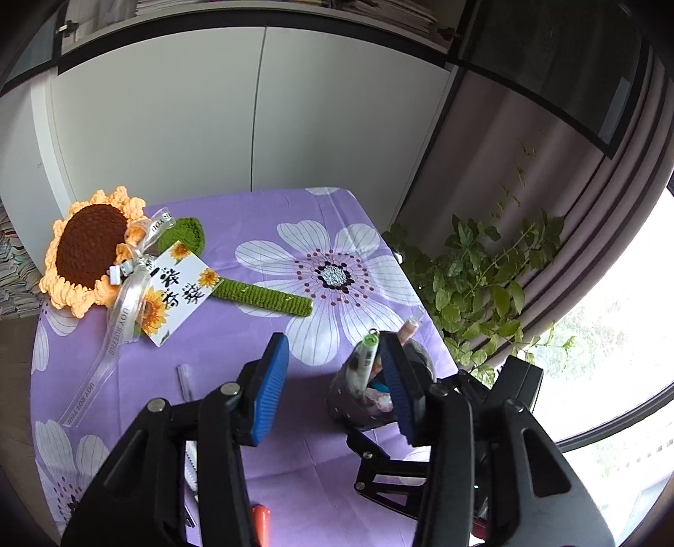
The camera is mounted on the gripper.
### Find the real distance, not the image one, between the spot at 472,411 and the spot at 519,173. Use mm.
513 millimetres

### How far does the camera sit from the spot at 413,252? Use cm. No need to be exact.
69 centimetres

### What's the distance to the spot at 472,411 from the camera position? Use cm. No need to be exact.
7 centimetres

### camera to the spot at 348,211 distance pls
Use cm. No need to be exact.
45 centimetres

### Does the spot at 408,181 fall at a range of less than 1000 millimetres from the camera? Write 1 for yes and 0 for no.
1

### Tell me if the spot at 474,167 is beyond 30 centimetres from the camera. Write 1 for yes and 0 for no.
1

